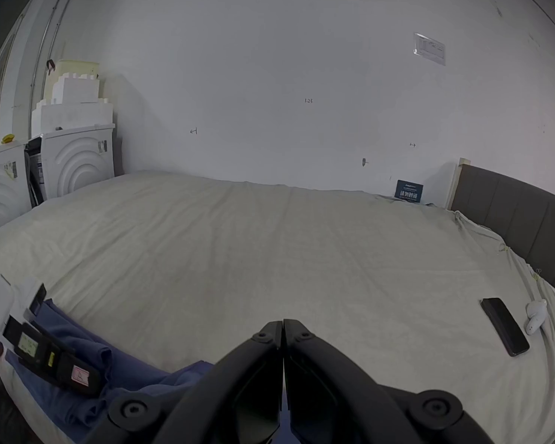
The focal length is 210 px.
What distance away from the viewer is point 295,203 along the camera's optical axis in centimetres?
78.8

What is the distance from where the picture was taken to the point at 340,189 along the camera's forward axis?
1150 millimetres

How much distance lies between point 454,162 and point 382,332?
1.278m

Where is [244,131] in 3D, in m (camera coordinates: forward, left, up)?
(1.106, 0.185, 0.501)

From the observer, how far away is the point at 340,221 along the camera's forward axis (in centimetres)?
65.8

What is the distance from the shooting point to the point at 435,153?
980 millimetres

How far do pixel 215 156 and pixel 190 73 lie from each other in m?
0.552

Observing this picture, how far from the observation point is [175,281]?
1.101 feet

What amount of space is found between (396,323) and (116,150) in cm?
181.1

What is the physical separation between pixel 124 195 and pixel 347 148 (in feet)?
3.602

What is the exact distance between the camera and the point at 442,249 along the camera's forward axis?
0.514 meters

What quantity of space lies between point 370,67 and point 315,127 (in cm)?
47.6

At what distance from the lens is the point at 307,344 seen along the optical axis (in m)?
0.074

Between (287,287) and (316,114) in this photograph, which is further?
(316,114)

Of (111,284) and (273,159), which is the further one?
(273,159)

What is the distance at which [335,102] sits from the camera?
984 mm

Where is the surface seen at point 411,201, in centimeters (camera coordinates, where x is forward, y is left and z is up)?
(110.6, -79.7, 12.8)

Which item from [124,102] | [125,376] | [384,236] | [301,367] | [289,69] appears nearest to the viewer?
[301,367]

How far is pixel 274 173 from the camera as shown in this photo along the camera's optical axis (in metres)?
1.168

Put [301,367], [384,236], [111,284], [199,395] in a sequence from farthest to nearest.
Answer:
[384,236]
[111,284]
[301,367]
[199,395]

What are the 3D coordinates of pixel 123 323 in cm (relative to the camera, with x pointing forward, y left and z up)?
(23.5, 22.7, -14.3)

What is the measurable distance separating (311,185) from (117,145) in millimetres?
1412

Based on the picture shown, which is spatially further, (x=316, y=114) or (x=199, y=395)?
(x=316, y=114)
